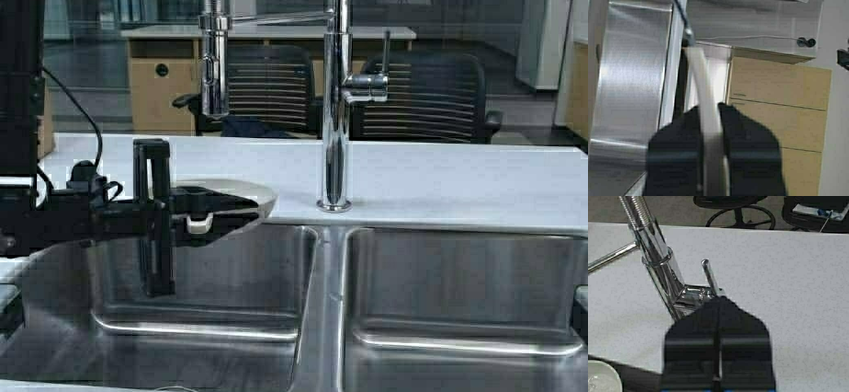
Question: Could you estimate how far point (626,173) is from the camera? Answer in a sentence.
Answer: Point (626,173) lies at roughly 1.7 feet from the camera.

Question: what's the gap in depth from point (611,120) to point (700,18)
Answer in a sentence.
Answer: Point (700,18) is farther from the camera than point (611,120) by 4.0 feet.

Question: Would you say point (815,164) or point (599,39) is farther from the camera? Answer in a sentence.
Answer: Looking at point (815,164) and point (599,39), the one further back is point (815,164).

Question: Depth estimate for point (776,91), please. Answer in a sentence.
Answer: Point (776,91) appears at a camera distance of 6.2 feet.

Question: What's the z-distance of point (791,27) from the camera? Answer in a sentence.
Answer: Relative to the camera, point (791,27) sits at a depth of 5.9 feet.

